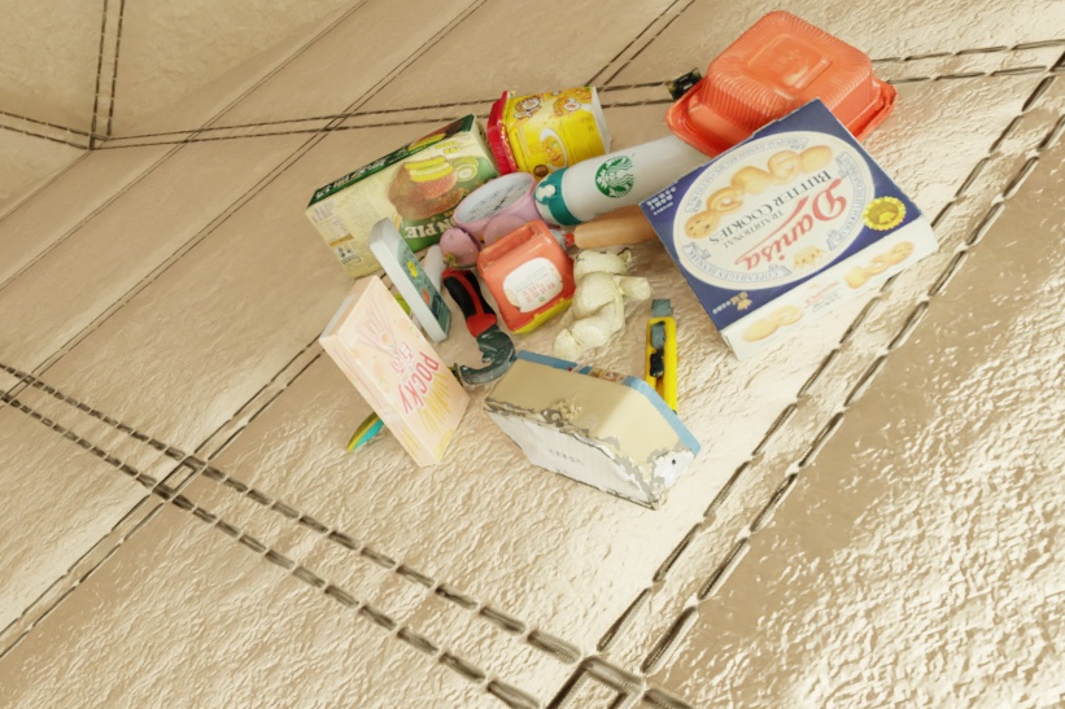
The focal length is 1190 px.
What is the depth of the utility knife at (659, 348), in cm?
98.5
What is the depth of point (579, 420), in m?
0.866
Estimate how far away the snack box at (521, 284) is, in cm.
115.7
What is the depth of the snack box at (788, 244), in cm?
97.4
